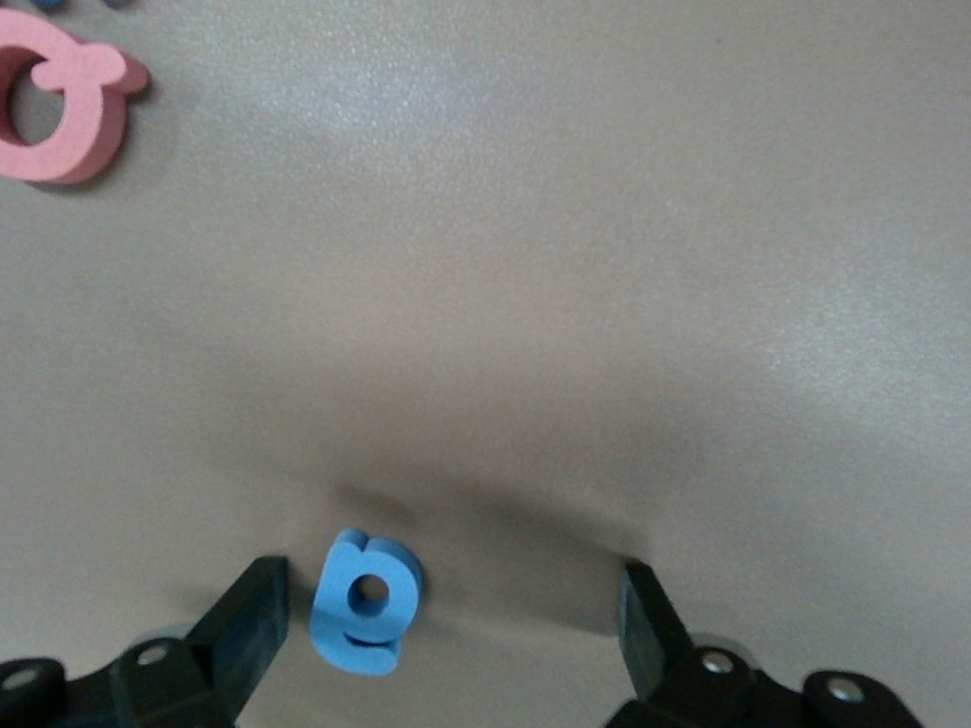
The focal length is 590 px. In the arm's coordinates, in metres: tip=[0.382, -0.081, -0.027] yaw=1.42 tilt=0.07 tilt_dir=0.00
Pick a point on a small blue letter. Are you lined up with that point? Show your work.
Small blue letter: at (355, 630)
Going straight down, the gripper lands at: (453, 592)
Error right in the picture ≈ -0.022 m
Error up in the picture ≈ 0.004 m
Picture right, in the arm's axes = (cos(yaw), sin(yaw)) = (cos(1.42), sin(1.42)) = (0.150, 0.989)
Picture up, in the arm's axes = (-sin(yaw), cos(yaw)) = (-0.989, 0.150)
Move = error right · picture right + error up · picture up = -0.022 · (0.150, 0.989) + 0.004 · (-0.989, 0.150) = (-0.007, -0.021) m
Goal = tip + move = (0.382, -0.081) + (-0.007, -0.021) = (0.375, -0.102) m
Distance to move = √((-0.007)² + (-0.021)²) = 0.022 m
Lined up (within 0.02 m)? 0.022 ≥ 0.02, so no
